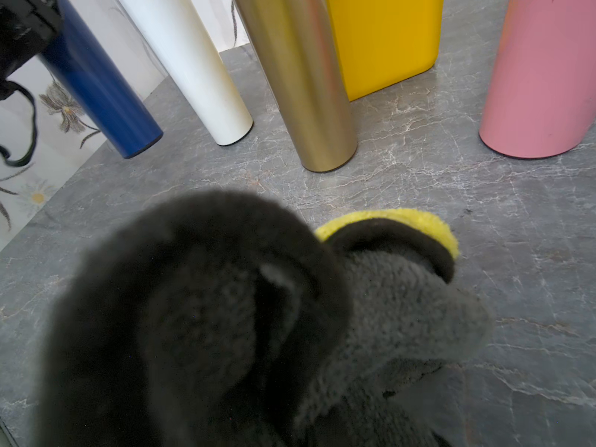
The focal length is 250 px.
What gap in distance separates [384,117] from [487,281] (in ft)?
0.611

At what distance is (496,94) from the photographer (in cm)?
18.9

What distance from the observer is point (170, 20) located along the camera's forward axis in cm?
25.1

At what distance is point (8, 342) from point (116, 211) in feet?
0.632

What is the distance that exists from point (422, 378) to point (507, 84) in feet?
0.613

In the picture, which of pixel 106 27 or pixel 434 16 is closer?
pixel 434 16

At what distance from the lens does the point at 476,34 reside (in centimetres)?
30.6

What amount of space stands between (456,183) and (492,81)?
7.2 cm

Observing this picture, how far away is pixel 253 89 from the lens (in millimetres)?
444

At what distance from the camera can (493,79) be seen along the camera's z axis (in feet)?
0.623

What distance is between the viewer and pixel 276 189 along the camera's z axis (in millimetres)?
279

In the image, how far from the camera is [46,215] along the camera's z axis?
18.61 inches

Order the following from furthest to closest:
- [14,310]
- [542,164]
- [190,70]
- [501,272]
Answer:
[14,310] > [190,70] > [542,164] > [501,272]

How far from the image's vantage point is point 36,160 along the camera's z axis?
0.513 meters

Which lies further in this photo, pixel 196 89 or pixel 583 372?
pixel 196 89

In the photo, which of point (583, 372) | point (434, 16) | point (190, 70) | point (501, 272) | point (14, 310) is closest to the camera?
point (583, 372)

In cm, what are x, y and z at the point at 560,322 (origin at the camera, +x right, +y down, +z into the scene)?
(14.1, 5.0, 14.5)

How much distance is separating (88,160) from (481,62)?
2.460 ft

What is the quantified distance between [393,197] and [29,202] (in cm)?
72.6

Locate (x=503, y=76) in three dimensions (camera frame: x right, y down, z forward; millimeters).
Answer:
(140, -94, 178)

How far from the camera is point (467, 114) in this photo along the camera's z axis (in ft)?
0.806

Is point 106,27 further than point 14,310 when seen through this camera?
Yes

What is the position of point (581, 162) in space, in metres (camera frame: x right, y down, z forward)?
(0.198, -0.040, 0.185)
